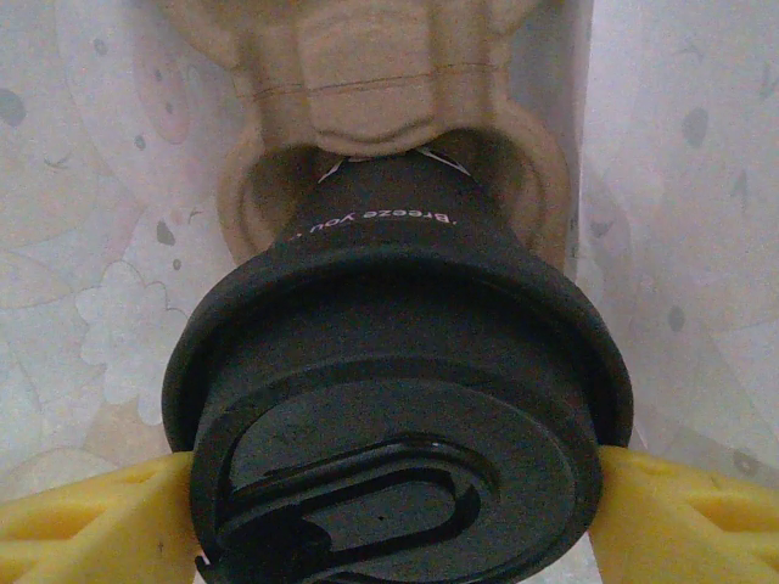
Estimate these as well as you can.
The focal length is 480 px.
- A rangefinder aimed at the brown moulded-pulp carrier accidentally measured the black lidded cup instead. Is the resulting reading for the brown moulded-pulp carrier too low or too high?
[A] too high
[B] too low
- B
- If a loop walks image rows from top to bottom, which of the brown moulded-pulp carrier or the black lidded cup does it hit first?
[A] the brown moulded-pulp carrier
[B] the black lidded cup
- A
